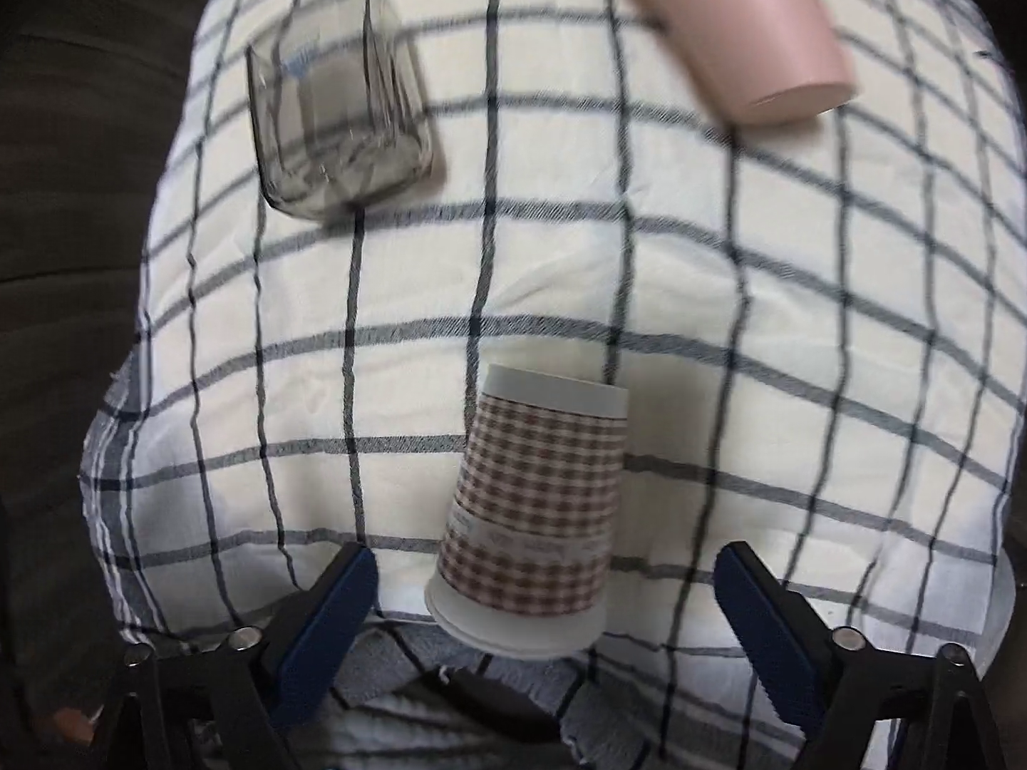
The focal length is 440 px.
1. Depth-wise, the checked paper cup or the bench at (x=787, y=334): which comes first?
The checked paper cup
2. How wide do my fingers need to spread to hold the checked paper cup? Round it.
Roughly 6 centimeters
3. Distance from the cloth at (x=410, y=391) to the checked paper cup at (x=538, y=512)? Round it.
Roughly 9 centimeters
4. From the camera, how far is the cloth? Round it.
Roughly 19 centimeters
